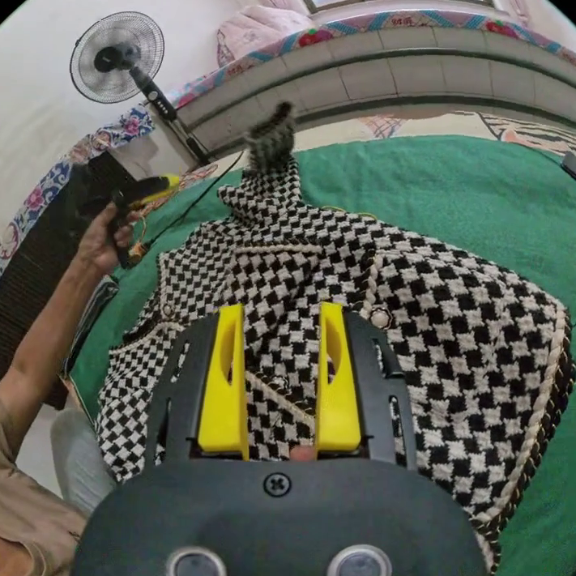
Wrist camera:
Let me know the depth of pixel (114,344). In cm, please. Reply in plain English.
The picture puts pixel (114,344) at a depth of 50.7 cm.
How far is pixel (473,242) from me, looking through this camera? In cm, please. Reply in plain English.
Pixel (473,242) lies at roughly 23.6 cm from the camera.
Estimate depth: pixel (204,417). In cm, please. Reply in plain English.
The estimated depth of pixel (204,417) from the camera is 6.2 cm.
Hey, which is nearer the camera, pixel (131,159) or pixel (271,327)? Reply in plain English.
In this photo, of pixel (131,159) and pixel (271,327), the one closer to the camera is pixel (271,327).
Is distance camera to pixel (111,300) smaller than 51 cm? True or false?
False
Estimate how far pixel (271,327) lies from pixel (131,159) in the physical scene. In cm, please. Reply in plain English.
The distance from pixel (131,159) to pixel (271,327) is 164.8 cm.
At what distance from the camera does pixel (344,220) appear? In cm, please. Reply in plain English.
The camera's distance to pixel (344,220) comes out to 32.0 cm.
